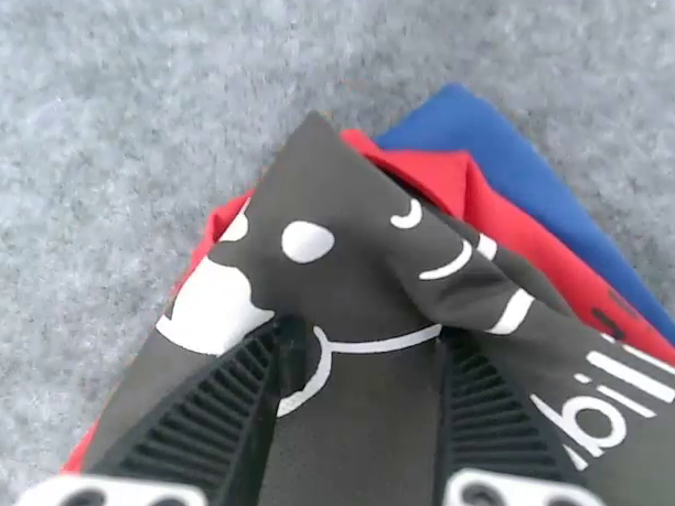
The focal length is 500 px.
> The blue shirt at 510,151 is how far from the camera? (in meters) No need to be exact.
Roughly 0.15 m.
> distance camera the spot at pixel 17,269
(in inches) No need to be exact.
It's about 7 in away.
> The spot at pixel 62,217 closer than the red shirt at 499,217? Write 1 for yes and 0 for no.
0
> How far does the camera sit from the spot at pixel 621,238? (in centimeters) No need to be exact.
It's about 16 cm away.
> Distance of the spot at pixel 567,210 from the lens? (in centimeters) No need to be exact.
Its depth is about 15 cm.
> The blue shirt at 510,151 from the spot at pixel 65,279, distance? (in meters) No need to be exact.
~0.15 m
